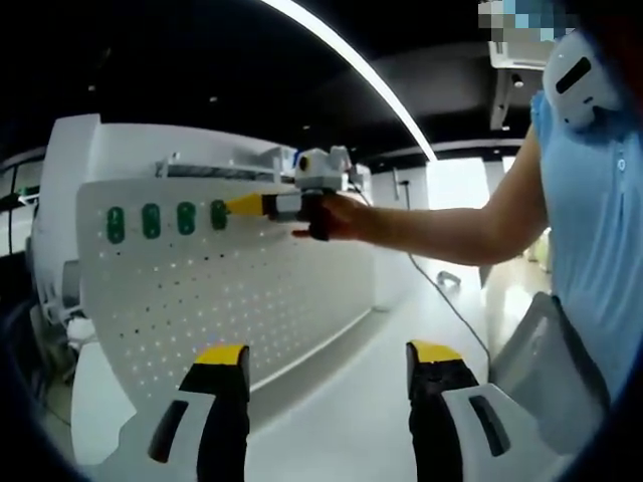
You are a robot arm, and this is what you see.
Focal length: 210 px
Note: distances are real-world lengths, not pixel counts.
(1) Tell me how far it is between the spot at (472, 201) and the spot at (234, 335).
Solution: 550.2 cm
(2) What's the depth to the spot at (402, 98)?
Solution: 251.4 cm
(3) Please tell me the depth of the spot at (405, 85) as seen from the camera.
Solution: 217.5 cm
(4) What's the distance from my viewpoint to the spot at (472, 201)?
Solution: 417.9 cm
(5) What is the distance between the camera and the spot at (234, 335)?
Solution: 30.1 cm
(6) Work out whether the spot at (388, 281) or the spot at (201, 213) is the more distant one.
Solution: the spot at (388, 281)
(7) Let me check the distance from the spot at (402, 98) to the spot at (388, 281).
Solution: 296.5 cm
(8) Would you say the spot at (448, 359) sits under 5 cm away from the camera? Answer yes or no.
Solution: no
